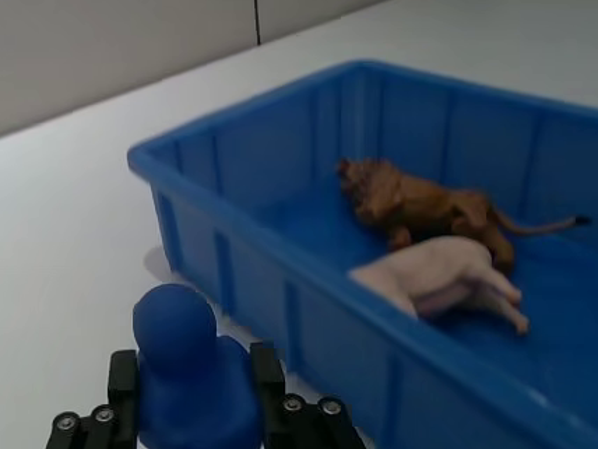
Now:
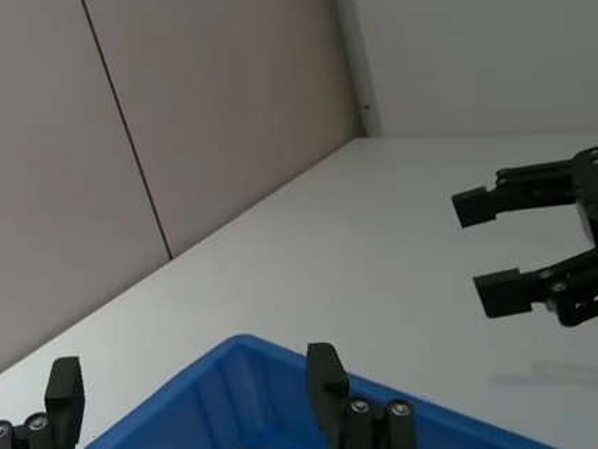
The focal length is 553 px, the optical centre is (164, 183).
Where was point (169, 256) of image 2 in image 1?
[258, 41]
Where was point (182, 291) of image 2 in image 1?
[271, 68]
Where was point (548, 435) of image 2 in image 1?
out of view
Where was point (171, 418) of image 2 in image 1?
[284, 114]
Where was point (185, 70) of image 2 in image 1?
out of view
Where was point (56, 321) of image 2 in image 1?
[140, 74]
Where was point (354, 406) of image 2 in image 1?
on the gripper
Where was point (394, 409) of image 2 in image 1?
on the gripper
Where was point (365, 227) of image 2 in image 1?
[478, 37]
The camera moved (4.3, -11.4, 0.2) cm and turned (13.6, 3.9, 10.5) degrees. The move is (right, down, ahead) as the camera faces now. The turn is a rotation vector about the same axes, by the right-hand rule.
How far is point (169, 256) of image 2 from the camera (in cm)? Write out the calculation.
Match in image 1: (258, 41)
Lens distortion: small
Without the rotation = (258, 41) rotated by (-13.6, -3.9, -10.5) degrees = (203, 165)
Disparity in y = 165 - 256 = -91 px
Pixels from centre = 165 - 183 = -18 px
Depth = (focal length * move down - pixels from centre * move ahead) / disparity = (553 * (-11.4) - (-18) * 0.2) / (-91) = (-6304.2 - (-3.6)) / (-91) = -6300.6 / (-91) = 69.2 cm
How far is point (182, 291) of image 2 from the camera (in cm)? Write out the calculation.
Match in image 1: (271, 68)
Lens distortion: small
Without the rotation = (271, 68) rotated by (-13.6, -3.9, -10.5) degrees = (220, 187)
Disparity in y = 187 - 291 = -104 px
Pixels from centre = 187 - 183 = 4 px
Depth = (focal length * move down - pixels from centre * move ahead) / disparity = (553 * (-11.4) - 4 * 0.2) / (-104) = (-6304.2 - 0.8) / (-104) = -6305 / (-104) = 60.6 cm
